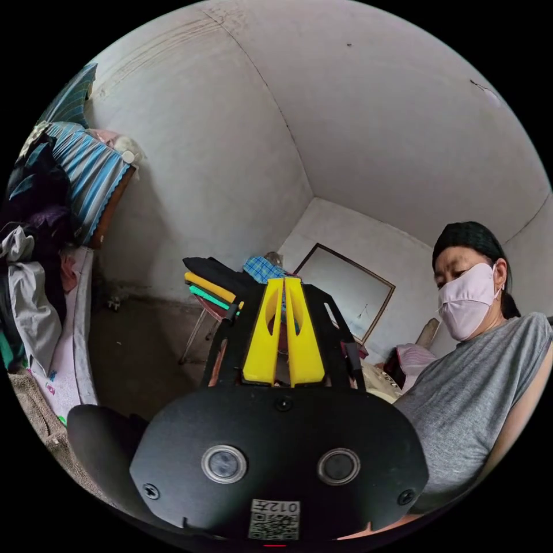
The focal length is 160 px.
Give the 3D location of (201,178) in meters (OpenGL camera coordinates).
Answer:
(-0.810, 1.049, -1.347)

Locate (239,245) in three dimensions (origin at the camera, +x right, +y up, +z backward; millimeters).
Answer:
(-570, 502, -2171)

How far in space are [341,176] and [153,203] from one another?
251.2 centimetres

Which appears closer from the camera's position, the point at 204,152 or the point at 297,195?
the point at 204,152

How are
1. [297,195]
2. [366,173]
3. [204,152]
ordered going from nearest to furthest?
[204,152] → [366,173] → [297,195]

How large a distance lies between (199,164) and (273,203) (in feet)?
4.156

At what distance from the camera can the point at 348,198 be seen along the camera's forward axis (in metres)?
2.438

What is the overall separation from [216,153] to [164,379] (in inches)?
83.15

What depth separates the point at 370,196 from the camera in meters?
2.091

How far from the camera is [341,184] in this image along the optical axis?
2.242 metres

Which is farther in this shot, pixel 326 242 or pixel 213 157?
pixel 326 242

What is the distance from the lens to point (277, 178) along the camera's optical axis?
6.892 ft

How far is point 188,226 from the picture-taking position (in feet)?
4.928

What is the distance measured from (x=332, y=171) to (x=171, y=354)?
3.090 m

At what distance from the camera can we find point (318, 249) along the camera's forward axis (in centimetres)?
251.6

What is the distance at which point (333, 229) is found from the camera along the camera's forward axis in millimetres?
2631

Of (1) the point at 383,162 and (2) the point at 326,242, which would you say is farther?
(2) the point at 326,242

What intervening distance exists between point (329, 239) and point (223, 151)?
80.10 inches

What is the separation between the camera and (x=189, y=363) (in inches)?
45.44

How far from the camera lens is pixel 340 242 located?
2515mm

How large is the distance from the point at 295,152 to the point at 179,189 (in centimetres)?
184.1

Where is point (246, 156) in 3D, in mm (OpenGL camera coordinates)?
(-400, 1492, -1570)

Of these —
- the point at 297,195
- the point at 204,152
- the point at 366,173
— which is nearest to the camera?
the point at 204,152
